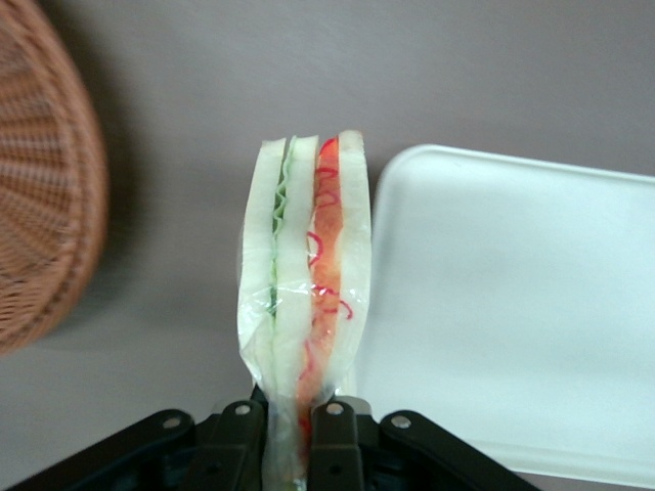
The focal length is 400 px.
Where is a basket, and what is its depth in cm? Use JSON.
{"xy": [53, 166], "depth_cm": 26.8}
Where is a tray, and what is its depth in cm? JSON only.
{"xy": [510, 329], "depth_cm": 31.5}
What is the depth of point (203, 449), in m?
0.092
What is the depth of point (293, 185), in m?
0.171
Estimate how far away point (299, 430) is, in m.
0.123
